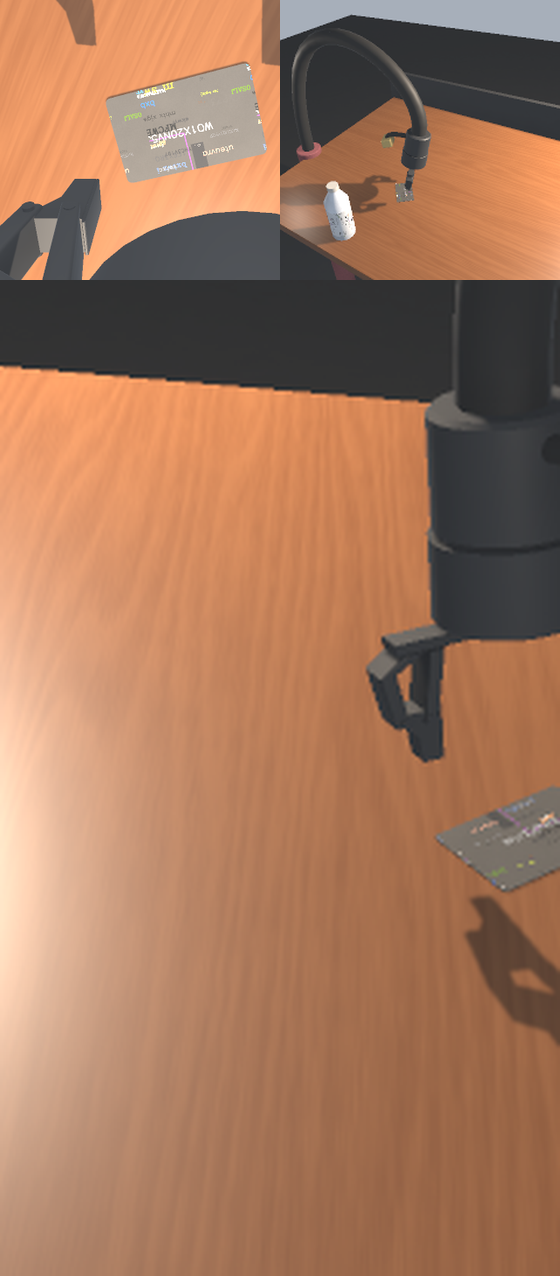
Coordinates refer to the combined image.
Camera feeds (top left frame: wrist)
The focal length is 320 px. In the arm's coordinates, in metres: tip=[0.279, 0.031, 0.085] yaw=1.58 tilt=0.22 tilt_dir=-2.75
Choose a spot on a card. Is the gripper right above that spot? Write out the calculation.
Card: pixel (187, 124)
Spot straight below the gripper: (194, 161)
Error right in the image ≈ -0.005 m
Error up in the image ≈ 0.023 m
Image right, in the arm's axes = (cos(yaw), sin(yaw)) = (cos(1.58), sin(1.58)) = (-0.009, 1.000)
Image up, in the arm's axes = (-sin(yaw), cos(yaw)) = (-1.000, -0.009)
Move = error right * image right + error up * image up = -0.005 * (-0.009, 1.000) + 0.023 * (-1.000, -0.009) = (-0.023, -0.005) m
New position = tip + move = (0.279, 0.031) + (-0.023, -0.005) = (0.256, 0.026) m
Length of the move = sqrt((-0.023)^2 + (-0.005)^2) = 0.024 m
Lined up (within 0.02 m)? 0.024 >= 0.02, so no
